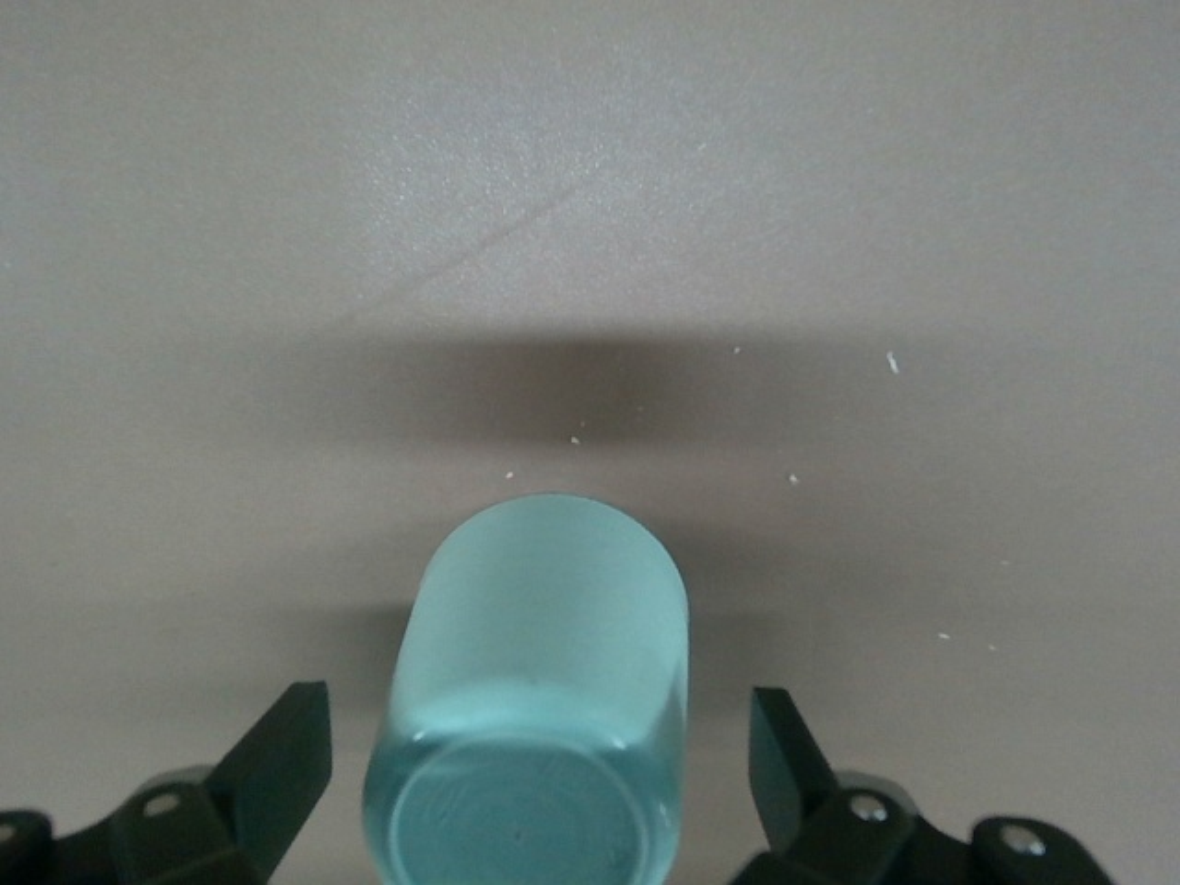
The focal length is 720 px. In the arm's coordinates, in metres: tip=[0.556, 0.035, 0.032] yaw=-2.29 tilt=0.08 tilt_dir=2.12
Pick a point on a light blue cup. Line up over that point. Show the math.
Light blue cup: pixel (526, 766)
Going straight down, the gripper lands at: (547, 705)
Gap right in the image ~ 0.000 m
Gap up in the image ~ 0.016 m, after correcting for the viewing angle (in raw pixels, the point is below the landing spot)
Image right, in the arm's axes = (cos(yaw), sin(yaw)) = (cos(-2.29), sin(-2.29)) = (-0.659, -0.752)
Image up, in the arm's axes = (-sin(yaw), cos(yaw)) = (0.752, -0.659)
Move = gap right * image right + gap up * image up = 0.000 * (-0.659, -0.752) + 0.016 * (0.752, -0.659) = (0.012, -0.011) m
Goal = tip + move = (0.556, 0.035) + (0.012, -0.011) = (0.568, 0.024) m
Distance to move = sqrt(0.012**2 + (-0.011)**2) = 0.016 m
Lined up to begin with (within 0.02 m)? 0.016 < 0.02, so yes
